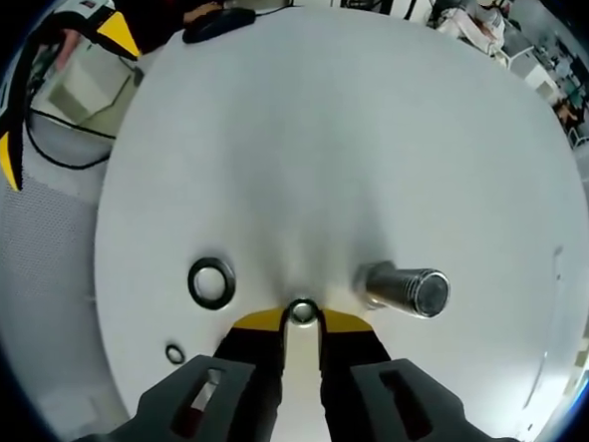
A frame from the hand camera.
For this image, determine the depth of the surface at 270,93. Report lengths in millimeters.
161 mm

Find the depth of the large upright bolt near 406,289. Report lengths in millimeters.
65 mm

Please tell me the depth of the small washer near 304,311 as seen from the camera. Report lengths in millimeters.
121 mm

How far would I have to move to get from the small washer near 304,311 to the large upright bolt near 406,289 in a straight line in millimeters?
72 mm

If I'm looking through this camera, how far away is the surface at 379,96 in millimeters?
158 mm

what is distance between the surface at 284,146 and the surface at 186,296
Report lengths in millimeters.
128 mm

